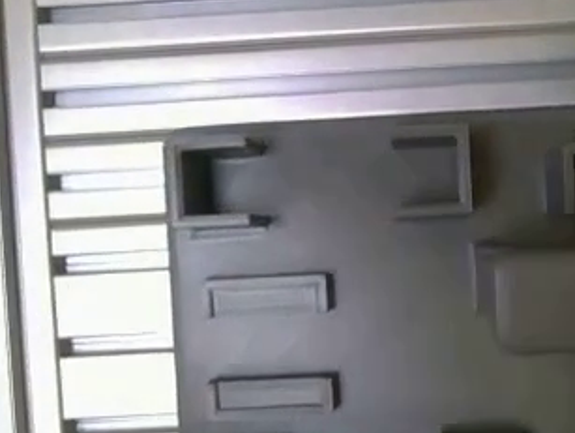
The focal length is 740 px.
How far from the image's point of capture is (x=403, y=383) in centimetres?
33.9

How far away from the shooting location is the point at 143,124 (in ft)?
1.216

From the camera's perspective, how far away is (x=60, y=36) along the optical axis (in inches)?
14.92

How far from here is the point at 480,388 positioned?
1.096 feet

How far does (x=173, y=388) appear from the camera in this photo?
0.363 m

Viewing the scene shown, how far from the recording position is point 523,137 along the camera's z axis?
13.19 inches

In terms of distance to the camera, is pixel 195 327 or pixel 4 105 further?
pixel 4 105

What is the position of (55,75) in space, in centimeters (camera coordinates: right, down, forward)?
(-11.0, -6.8, 37.9)

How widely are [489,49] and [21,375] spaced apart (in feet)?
0.915

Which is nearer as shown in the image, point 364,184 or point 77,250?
point 364,184

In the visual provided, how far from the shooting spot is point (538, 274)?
0.199m

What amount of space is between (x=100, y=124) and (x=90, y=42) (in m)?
0.040

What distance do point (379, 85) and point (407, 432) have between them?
0.165 meters

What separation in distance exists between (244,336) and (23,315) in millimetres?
114

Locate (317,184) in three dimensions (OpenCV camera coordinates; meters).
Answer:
(0.015, -0.015, 0.349)

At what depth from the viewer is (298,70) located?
36.0cm

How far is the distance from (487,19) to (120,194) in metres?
0.195

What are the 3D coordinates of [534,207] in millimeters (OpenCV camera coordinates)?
(115, -5, 332)

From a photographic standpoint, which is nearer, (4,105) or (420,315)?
(420,315)

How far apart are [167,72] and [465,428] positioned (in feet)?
0.727

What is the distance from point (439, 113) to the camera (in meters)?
0.346
